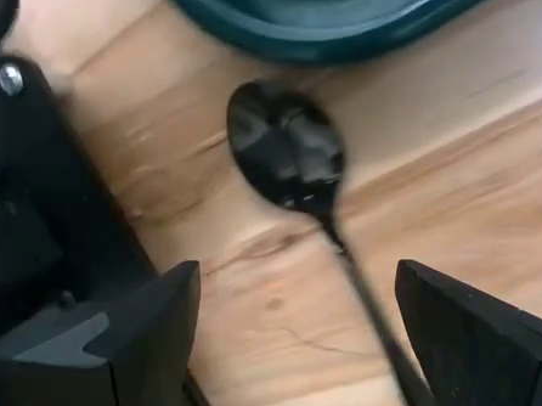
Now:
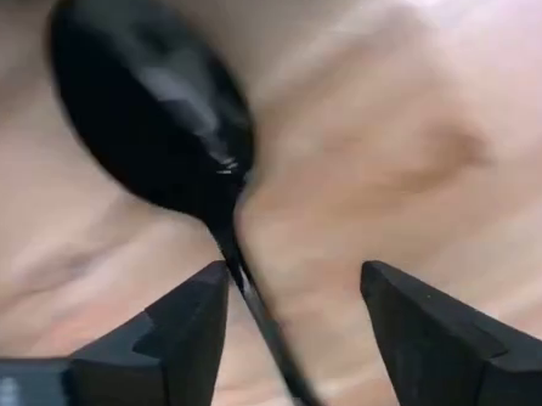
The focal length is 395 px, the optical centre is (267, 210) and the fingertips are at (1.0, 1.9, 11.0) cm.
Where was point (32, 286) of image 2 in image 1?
[250, 254]
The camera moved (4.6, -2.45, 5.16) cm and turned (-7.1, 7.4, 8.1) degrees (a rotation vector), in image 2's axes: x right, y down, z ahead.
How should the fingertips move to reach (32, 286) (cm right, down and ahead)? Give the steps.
In image 1: (250, 254)
Lens distortion: small
Corrected for the turn = (250, 254) rotated by (7.1, -7.4, -8.1) degrees = (202, 211)
Shift in x = 202 − 32 = 170 px
Pixels from centre = 202 − 267 = -65 px
Depth = (focal length × move right − pixels from centre × move ahead) ÷ shift = (395 × 4.6 − (-65) × 5.16) ÷ 170 = (1817 − (-335.4)) ÷ 170 = 2152.4 ÷ 170 = 12.7 cm
Right of the camera ≈ -7.7 cm
Down from the camera ≈ 2.5 cm
Offset = (right, down, depth) − fingertips = (-7.7, 2.5, 12.7) − (1.0, 1.9, 11.0) = (-8.7, 0.6, 1.7) cm
Between the fingers? no
